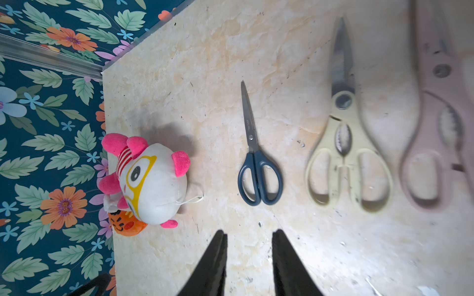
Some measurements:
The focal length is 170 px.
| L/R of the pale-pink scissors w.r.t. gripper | Right |
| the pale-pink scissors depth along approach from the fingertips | 9 cm |
